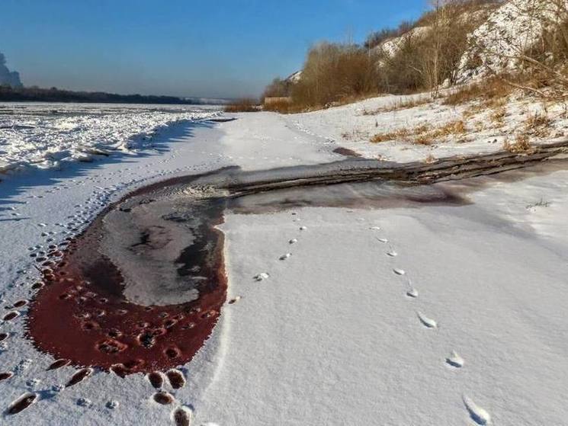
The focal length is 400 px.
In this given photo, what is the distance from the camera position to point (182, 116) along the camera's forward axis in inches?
885

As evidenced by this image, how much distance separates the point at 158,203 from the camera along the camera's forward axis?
4.93 metres

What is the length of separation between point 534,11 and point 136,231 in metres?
5.88

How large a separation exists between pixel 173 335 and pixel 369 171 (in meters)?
4.75

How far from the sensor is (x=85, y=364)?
1922 mm

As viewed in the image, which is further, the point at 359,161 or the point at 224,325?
the point at 359,161

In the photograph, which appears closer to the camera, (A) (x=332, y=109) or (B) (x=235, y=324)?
(B) (x=235, y=324)

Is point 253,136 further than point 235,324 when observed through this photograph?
Yes

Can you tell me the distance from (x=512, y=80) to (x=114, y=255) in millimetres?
9551

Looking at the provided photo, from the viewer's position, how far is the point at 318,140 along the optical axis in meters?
10.7

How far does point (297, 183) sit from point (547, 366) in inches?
166

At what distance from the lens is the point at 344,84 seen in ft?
93.5

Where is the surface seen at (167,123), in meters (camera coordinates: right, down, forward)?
(-4.31, -3.33, 14.61)

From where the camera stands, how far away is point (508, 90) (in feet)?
34.3

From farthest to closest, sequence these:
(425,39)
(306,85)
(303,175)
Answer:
(306,85), (425,39), (303,175)

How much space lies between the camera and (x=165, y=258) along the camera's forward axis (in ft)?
10.9

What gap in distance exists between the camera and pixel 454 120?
1033 centimetres

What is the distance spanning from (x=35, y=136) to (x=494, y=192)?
413 inches

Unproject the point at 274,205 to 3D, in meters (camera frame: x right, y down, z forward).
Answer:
(-0.11, -0.09, 4.62)

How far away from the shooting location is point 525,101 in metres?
8.86

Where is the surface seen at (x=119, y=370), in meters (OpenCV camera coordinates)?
(-0.78, 0.75, 1.87)

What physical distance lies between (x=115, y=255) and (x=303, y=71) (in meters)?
36.1

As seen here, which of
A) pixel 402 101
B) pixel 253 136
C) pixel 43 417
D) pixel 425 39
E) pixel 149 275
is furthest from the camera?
pixel 425 39
